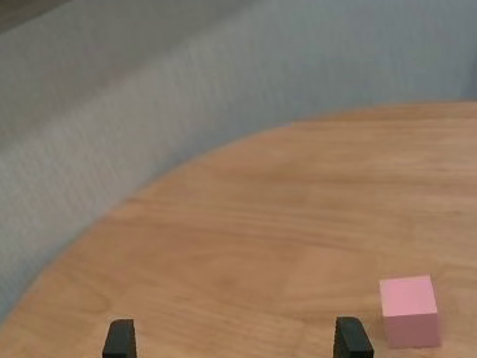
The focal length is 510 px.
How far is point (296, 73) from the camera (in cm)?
71.6
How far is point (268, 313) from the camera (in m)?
0.37
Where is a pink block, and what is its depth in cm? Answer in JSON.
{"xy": [408, 302], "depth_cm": 29.9}
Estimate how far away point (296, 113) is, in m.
0.74
